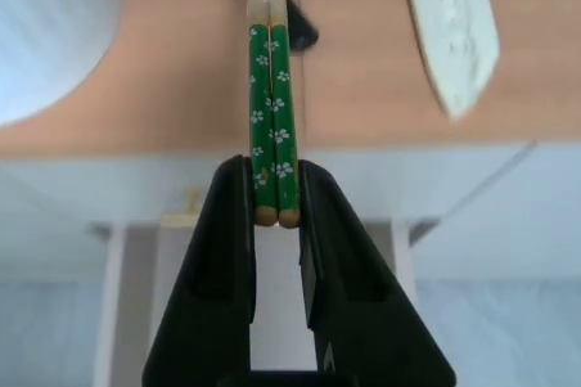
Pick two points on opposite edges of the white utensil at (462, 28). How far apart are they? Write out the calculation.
Physical size ≈ 5.1 cm
Opposite edges: (418, 38), (494, 22)
Size in the image = sqrt((494 - 418)^2 + (38 - 22)^2) = 78 px
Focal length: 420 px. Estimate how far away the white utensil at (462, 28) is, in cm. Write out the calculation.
Distance = focal length * physical size / size in the image = 420 * 5.1 / 78 = 27.5 cm
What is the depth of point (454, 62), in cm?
27.5
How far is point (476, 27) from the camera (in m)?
0.277
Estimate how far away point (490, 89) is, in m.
0.277
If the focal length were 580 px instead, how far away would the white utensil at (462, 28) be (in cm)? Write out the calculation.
Distance = focal length * physical size / size in the image = 580 * 5.1 / 78 = 37.9 cm
